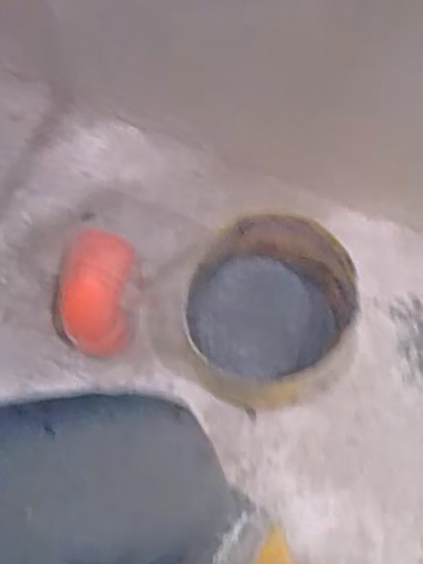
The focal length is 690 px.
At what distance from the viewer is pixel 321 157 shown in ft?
2.578

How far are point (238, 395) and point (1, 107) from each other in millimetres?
448

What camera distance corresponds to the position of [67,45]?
0.784 meters

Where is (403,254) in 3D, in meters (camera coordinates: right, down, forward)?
(0.228, -0.029, 0.837)

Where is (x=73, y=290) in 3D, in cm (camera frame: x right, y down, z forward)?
(-14.0, 1.0, 70.1)

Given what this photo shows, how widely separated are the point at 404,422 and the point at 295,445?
12.6 centimetres

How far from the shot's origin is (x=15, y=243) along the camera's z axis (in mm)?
810

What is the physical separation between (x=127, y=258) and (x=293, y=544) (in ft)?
1.148

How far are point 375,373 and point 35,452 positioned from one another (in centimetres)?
45.7

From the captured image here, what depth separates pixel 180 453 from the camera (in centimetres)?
46.4

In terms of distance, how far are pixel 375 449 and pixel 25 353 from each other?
15.98 inches

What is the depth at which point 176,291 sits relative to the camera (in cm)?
80.1

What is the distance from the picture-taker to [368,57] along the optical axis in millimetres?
639

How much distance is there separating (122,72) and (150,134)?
0.088 metres

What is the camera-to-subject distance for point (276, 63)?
0.684 meters

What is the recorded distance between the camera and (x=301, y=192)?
841mm

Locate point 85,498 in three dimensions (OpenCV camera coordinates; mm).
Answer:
(-81, 140, 432)

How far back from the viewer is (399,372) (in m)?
0.785
